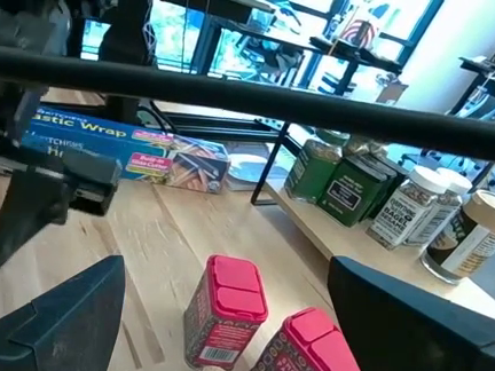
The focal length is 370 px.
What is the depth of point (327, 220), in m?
0.510
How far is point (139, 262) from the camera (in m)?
0.408
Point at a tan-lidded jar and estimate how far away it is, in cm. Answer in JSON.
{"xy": [488, 221], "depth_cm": 42.3}
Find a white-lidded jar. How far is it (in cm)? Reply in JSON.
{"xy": [450, 200], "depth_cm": 46.9}
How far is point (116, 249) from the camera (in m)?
0.414
